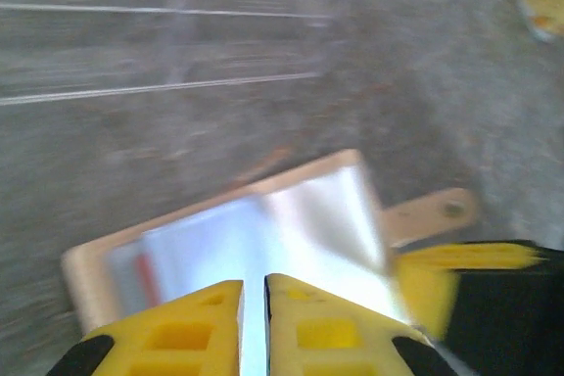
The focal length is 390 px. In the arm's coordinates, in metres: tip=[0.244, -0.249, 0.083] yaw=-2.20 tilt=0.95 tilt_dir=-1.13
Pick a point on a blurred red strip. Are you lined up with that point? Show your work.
Blurred red strip: at (142, 275)
Where the gripper would land if lowered straight down: (171, 296)
Gap right in the image ~ -0.010 m
Gap up in the image ~ 0.007 m
Image right, in the arm's axes = (cos(yaw), sin(yaw)) = (cos(-2.20), sin(-2.20)) = (-0.589, -0.808)
Image up, in the arm's axes = (-sin(yaw), cos(yaw)) = (0.808, -0.589)
Move = gap right * image right + gap up * image up = -0.010 * (-0.589, -0.808) + 0.007 * (0.808, -0.589) = (0.012, 0.004) m
Target = tip + move = (0.244, -0.249) + (0.012, 0.004) = (0.256, -0.245) m
Distance to move = sqrt(0.012**2 + 0.004**2) = 0.013 m
Lined up (within 0.02 m)? 0.013 < 0.02, so yes
